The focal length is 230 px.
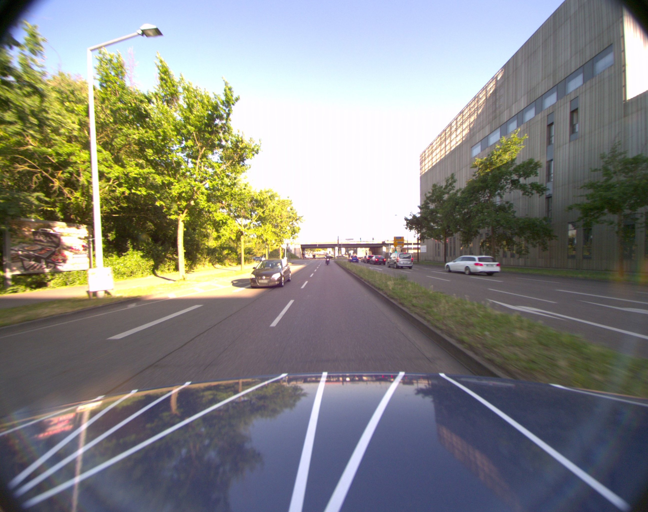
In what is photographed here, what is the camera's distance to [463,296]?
8.59 m

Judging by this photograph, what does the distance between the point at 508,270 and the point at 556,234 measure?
15528 mm

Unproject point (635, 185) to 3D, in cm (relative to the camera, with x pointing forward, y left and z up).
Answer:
(1241, -1691, 396)

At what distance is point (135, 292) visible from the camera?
1097 cm

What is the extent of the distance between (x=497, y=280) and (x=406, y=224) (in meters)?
29.1

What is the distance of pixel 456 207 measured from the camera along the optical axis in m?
24.8

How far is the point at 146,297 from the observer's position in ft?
31.6

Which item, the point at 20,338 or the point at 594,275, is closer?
the point at 20,338

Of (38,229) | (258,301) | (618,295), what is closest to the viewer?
(258,301)

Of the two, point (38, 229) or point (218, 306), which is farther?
point (38, 229)

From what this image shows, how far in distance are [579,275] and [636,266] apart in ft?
23.8

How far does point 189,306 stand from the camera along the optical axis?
319 inches

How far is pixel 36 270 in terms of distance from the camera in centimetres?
1205

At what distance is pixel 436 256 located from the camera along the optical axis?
50310mm

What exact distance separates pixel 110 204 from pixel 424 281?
21.2 metres

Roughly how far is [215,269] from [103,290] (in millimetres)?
18860

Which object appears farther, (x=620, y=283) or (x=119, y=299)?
(x=620, y=283)

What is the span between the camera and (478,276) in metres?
16.1

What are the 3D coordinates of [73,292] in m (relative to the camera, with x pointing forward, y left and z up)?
(10.78, 11.95, -1.62)

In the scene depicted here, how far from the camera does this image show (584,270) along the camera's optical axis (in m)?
17.7

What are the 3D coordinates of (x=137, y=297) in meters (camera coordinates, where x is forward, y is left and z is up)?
(9.53, 7.86, -1.65)

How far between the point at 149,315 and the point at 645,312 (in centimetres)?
1435

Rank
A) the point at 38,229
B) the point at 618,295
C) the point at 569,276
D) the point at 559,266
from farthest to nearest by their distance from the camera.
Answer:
the point at 559,266
the point at 569,276
the point at 38,229
the point at 618,295
